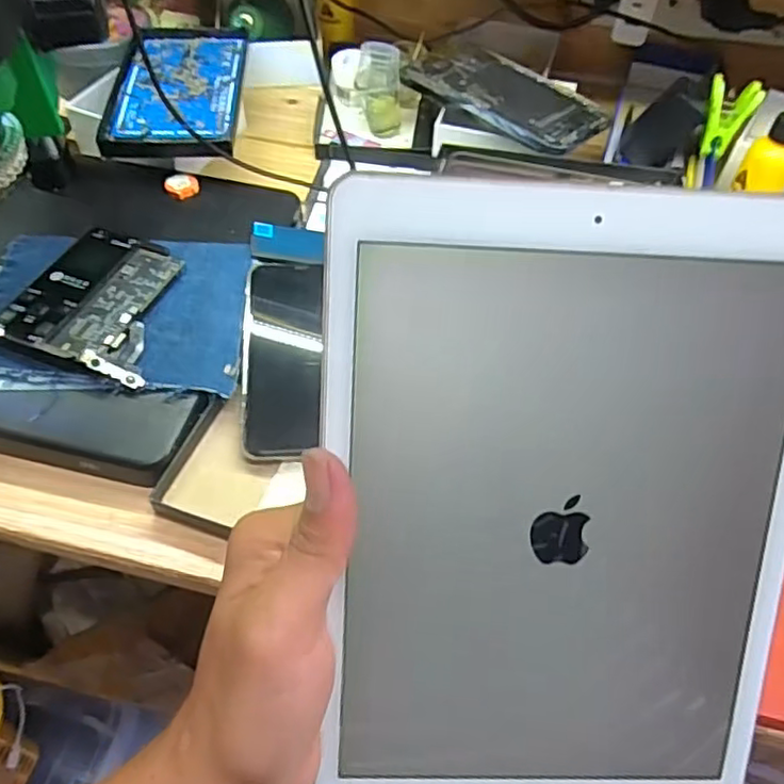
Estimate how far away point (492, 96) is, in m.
0.525
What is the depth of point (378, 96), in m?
0.567
